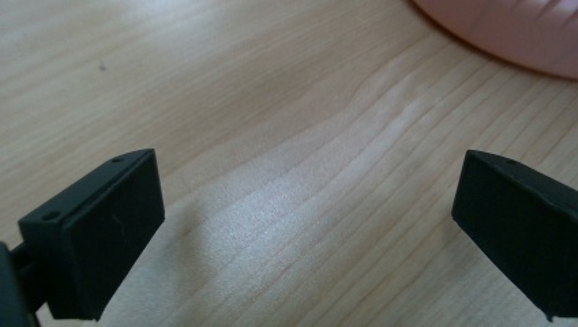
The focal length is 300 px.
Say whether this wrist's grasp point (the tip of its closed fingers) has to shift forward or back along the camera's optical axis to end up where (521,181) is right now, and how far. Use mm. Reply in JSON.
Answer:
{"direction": "back", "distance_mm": 43}

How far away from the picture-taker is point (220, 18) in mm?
157

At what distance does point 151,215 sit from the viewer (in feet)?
0.262

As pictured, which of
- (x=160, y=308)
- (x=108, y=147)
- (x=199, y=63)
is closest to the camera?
(x=160, y=308)

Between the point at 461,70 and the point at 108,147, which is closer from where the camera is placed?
the point at 108,147

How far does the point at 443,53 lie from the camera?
0.490 ft

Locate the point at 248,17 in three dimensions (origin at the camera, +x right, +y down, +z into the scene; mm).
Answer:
(-22, -79, 158)

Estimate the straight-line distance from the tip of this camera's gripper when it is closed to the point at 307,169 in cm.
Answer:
1.0

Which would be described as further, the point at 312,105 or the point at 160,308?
the point at 312,105

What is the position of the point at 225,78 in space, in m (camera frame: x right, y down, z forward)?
(-0.030, -0.041, 0.140)

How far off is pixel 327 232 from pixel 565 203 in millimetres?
68

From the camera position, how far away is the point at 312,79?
0.141 m

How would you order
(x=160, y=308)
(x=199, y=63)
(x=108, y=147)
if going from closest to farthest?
(x=160, y=308) → (x=108, y=147) → (x=199, y=63)

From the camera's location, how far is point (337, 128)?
12.9 centimetres

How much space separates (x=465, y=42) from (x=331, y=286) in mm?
140

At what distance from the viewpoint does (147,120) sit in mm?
130

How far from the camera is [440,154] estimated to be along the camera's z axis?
0.125 metres

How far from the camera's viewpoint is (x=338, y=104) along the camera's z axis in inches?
5.32

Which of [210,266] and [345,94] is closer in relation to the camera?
[210,266]

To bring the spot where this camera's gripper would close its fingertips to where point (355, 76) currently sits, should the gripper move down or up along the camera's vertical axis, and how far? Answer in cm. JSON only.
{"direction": "up", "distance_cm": 4.4}

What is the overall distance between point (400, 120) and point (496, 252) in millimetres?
71

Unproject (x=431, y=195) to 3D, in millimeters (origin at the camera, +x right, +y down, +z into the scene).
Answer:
(57, 13, 117)

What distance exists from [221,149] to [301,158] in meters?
0.034

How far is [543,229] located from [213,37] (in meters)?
0.151

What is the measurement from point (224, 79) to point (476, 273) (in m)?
0.130

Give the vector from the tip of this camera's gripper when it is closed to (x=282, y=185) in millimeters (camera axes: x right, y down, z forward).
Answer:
(-12, 7, 6)

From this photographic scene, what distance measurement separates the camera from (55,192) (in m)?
0.115
